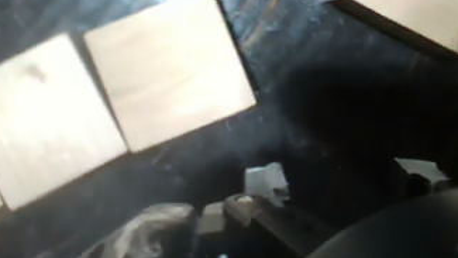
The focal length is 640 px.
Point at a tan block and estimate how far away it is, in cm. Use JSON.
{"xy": [40, 124], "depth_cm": 23.3}
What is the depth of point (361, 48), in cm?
28.3
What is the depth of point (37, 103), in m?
0.233
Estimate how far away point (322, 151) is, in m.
0.284
